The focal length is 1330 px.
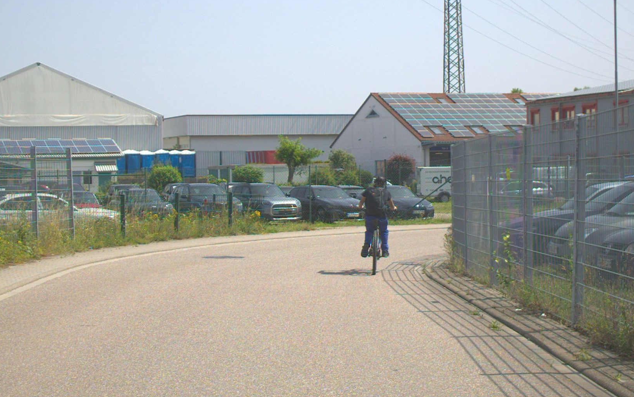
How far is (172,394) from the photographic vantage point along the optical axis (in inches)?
364

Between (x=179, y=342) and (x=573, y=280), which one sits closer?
(x=179, y=342)

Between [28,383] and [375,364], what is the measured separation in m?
2.86

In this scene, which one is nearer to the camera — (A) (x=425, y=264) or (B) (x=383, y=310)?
(B) (x=383, y=310)

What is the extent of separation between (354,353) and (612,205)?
2.70 metres

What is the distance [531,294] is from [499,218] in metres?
3.05

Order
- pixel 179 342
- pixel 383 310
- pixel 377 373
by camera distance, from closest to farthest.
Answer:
1. pixel 377 373
2. pixel 179 342
3. pixel 383 310

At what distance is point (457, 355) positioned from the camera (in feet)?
37.7

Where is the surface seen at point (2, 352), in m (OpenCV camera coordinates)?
(-2.71, 1.32, 11.48)

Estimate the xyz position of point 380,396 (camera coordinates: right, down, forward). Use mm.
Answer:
(447, 1376, 9326)

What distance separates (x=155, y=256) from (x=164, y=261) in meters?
1.27

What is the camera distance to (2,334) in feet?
41.8

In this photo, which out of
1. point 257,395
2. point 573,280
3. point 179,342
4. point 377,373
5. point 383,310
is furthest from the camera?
point 383,310

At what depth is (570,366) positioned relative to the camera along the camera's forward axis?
11.0 metres

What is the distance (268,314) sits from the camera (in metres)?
14.8

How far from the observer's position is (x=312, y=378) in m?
10.1

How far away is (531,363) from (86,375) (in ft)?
12.0

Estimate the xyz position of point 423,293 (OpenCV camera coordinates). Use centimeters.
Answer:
(143, 127, 1783)

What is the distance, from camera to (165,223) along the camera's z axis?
103 feet

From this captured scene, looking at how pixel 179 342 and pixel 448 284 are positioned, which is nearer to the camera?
pixel 179 342

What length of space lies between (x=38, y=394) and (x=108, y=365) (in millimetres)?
1561

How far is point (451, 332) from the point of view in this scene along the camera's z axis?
13227 millimetres

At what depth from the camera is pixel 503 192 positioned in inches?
709
